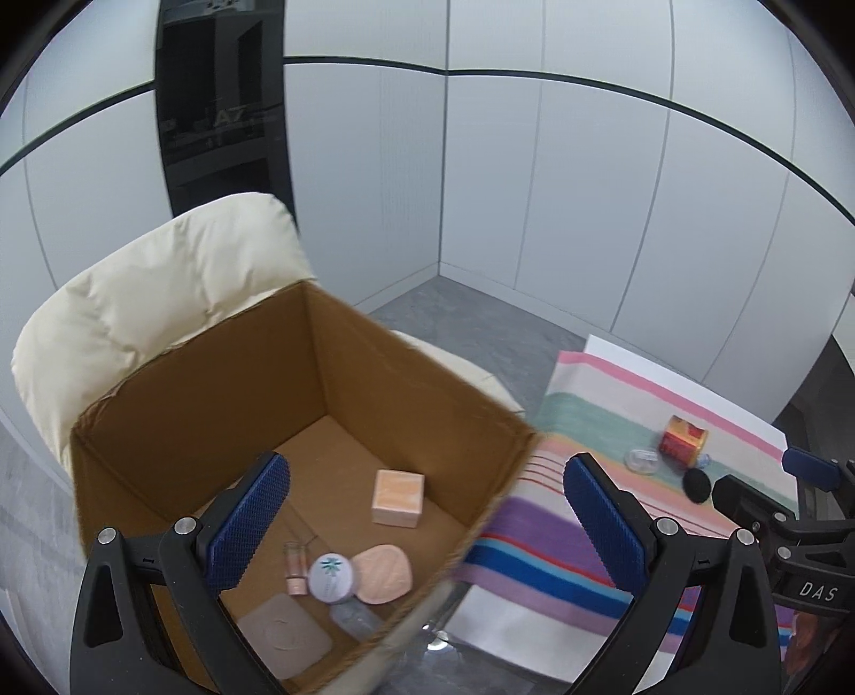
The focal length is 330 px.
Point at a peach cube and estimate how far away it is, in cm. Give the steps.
Location: (398, 497)
Endpoints: (372, 495), (423, 501)
Size in pixels = √((423 − 372)² + (501 − 495)²) = 51 px
Actual size ≈ 5.5 cm
Distance from the camera = focal length × actual size ÷ size in pixels = 330 × 5.5 ÷ 51 = 35.6 cm
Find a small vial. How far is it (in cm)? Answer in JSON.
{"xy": [295, 567], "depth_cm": 28.4}
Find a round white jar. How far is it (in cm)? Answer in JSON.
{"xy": [332, 576], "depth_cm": 27.1}
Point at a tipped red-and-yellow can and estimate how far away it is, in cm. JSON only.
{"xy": [684, 441], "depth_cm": 31.9}
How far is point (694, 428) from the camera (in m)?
0.32
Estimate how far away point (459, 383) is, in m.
0.23
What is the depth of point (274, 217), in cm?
43.0
